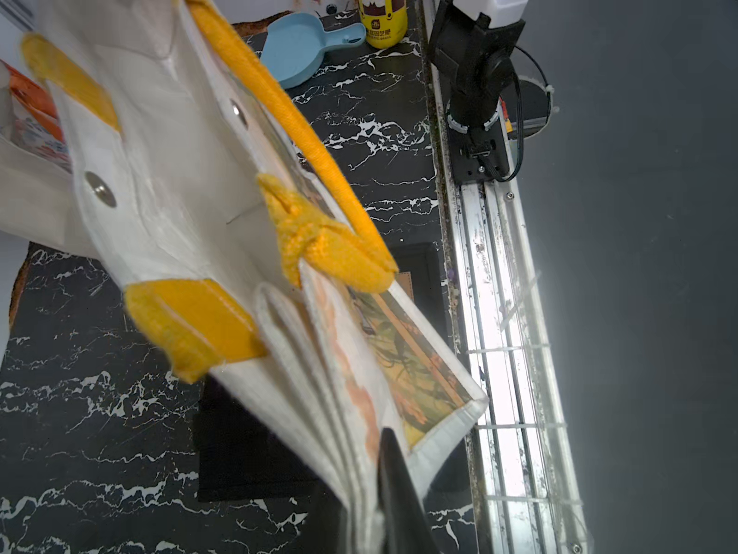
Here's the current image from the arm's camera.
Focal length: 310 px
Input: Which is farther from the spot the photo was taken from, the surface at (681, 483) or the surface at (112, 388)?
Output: surface at (112, 388)
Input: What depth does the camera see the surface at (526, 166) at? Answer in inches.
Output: 16.2
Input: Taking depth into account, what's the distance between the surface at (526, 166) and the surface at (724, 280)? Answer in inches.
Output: 9.3
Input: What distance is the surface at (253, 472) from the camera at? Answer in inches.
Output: 14.5
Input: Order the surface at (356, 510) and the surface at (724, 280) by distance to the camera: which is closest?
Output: surface at (356, 510)
